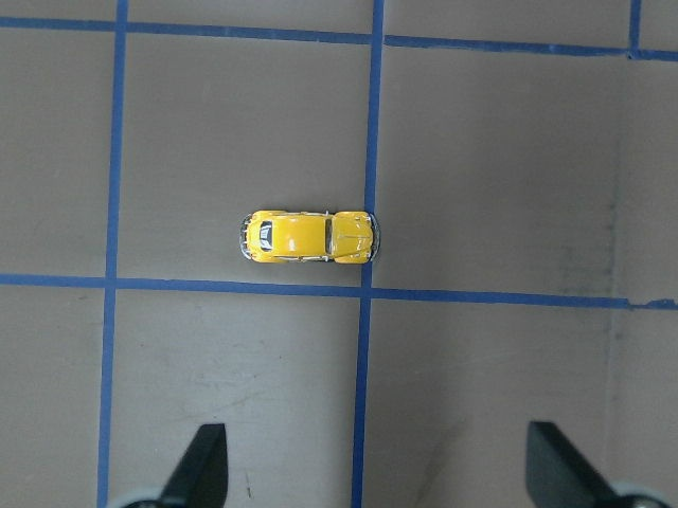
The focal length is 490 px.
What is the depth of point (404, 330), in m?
0.469
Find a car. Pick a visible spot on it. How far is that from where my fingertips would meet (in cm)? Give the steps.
Where the fingertips would meet: pixel (379, 431), depth ≈ 16.0 cm
Car: pixel (273, 235), depth ≈ 42.7 cm
Ahead = object depth - fingertip depth = 42.7 - 16.0 = 26.7 cm
Right of the fingertips ≈ -7.3 cm
Down from the fingertips ≈ -7.4 cm
Distance = sqrt(ahead^2 + right^2 + down^2) = sqrt(26.7^2 + (-7.3)^2 + (-7.4)^2) = 28.7 cm
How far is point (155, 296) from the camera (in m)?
0.466
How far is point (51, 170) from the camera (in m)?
0.463
